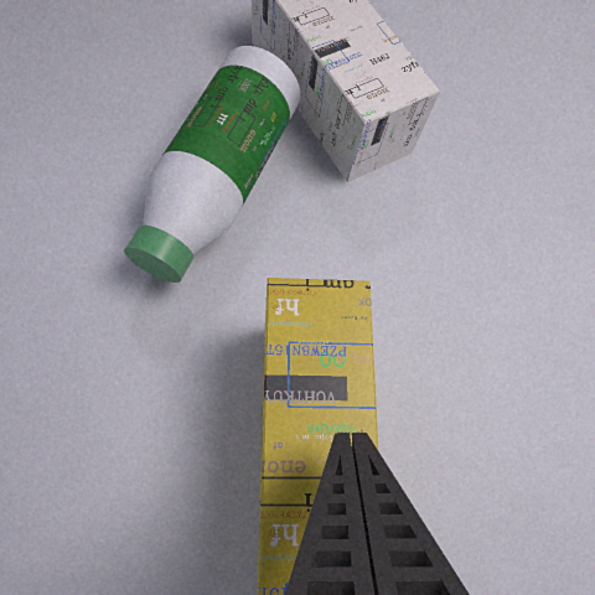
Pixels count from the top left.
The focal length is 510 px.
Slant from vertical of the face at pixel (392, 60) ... 90 deg
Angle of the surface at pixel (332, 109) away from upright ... 0 deg
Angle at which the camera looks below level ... 69 deg
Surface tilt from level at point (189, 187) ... 25 deg
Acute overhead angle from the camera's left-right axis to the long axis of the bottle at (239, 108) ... 67 deg
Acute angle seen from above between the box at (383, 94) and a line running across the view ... 60 deg
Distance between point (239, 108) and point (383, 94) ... 7.3cm
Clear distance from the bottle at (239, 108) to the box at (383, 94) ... 0.6cm
